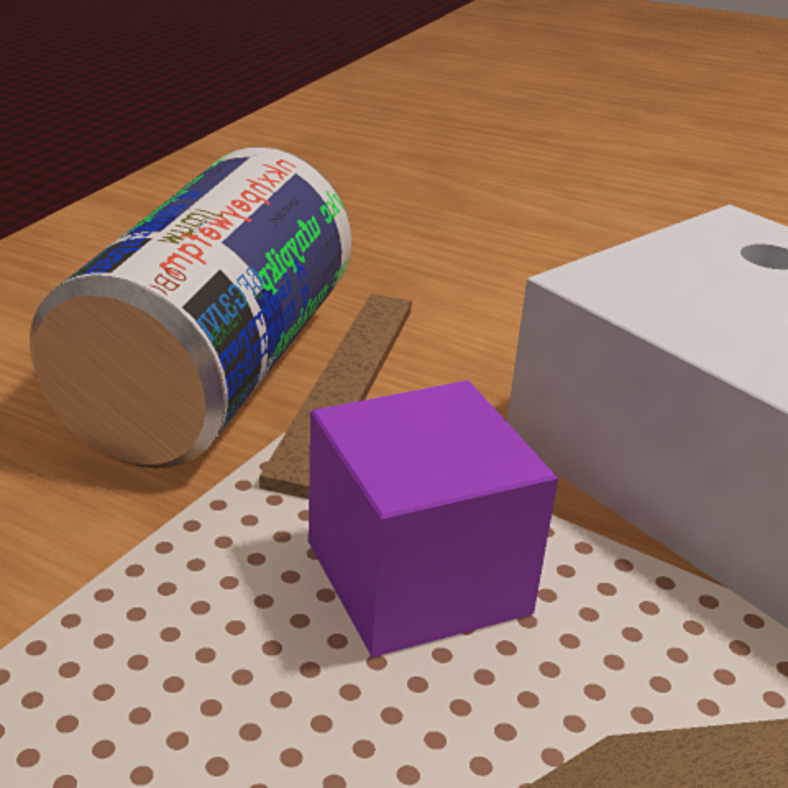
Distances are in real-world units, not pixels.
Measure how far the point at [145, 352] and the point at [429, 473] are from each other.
0.095 metres
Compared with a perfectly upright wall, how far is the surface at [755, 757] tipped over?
41 degrees
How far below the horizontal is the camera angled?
33 degrees
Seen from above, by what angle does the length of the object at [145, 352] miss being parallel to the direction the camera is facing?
15 degrees
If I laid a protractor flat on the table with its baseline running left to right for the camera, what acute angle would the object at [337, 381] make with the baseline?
75 degrees
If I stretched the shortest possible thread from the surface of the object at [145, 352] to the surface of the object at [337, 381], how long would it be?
0.013 metres
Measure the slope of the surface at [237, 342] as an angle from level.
70 degrees
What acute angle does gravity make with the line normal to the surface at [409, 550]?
90 degrees
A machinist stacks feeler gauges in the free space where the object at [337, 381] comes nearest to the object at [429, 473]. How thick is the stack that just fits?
0.018 metres
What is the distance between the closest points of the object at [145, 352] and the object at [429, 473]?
0.035 metres
